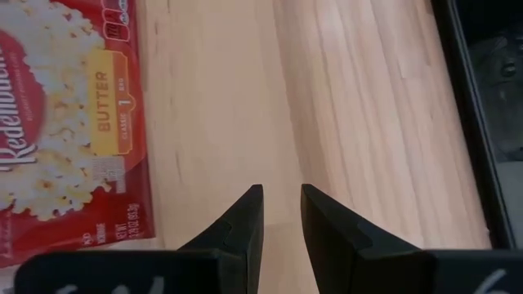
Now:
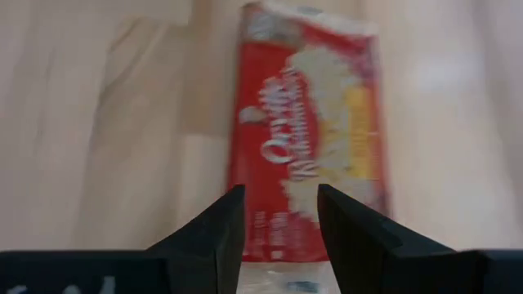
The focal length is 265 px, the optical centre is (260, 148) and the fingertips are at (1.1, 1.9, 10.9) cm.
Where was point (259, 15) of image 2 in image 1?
out of view
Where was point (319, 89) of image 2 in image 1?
[37, 53]
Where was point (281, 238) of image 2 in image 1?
out of view
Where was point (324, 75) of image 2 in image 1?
[49, 34]
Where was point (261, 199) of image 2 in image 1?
out of view
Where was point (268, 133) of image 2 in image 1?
out of view
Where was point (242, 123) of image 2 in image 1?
out of view
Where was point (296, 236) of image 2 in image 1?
[3, 236]
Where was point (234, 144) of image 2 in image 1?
out of view
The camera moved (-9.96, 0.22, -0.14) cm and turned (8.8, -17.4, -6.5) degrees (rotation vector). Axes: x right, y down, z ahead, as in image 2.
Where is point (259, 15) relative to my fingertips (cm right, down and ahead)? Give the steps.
Same point in image 1: out of view, so can't triangulate
Depth by eye: about 17.5 cm
Right of the camera = (x - centre x) * depth / focal length = (259 - 260) * 17.5 / 265 = -0.1 cm
Down from the camera = (y - centre y) * depth / focal length = (15 - 148) * 17.5 / 265 = -8.8 cm
Offset = (right, down, depth) - fingertips = (-0.1, -8.8, 17.5) - (1.1, 1.9, 10.9) = (-1.2, -10.7, 6.6) cm
Is that point where the fingertips would close? no
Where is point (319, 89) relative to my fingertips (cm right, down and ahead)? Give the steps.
Same point in image 1: (37, 53)
Lens distortion: small
Corrected for the turn = (37, 53) rotated by (-8.8, 17.4, 6.5) degrees = (162, 93)
Shift in x = 162 - 319 = -157 px
Pixels from centre = 162 - 260 = -98 px
Depth = (focal length * move right - pixels from centre * move ahead) / shift = (265 * (-9.96) - (-98) * (-0.14)) / (-157) = (-2639.4 - 13.72) / (-157) = -2653.12 / (-157) = 16.9 cm
Right of the camera = (x - centre x) * depth / focal length = (319 - 260) * 16.9 / 265 = 3.8 cm
Down from the camera = (y - centre y) * depth / focal length = (89 - 148) * 16.9 / 265 = -3.8 cm
Offset = (right, down, depth) - fingertips = (3.8, -3.8, 16.9) - (1.1, 1.9, 10.9) = (2.7, -5.7, 6.0) cm
Is that point where the fingertips would close? no
